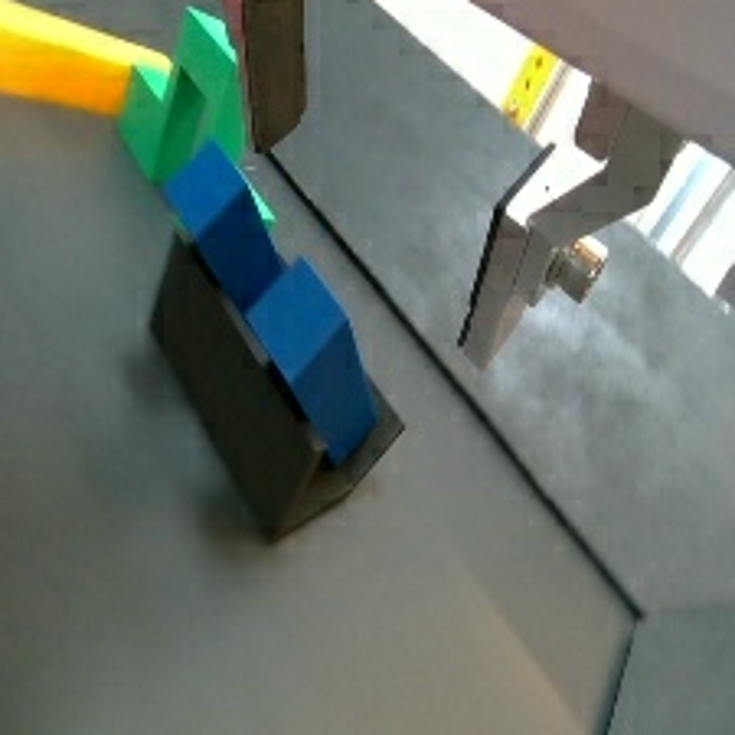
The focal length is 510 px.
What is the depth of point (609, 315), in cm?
42.7
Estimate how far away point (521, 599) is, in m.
0.298
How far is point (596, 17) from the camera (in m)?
0.062
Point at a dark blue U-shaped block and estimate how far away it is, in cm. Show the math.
Pixel: (298, 321)
Opposite edges: (287, 381), (354, 340)
Apparent size = sqrt((354 - 287)^2 + (381 - 340)^2) = 79 px
Real size: about 3.2 cm
Distance from the camera = focal length * real size / apparent size = 510 * 3.2 / 79 = 20.7 cm
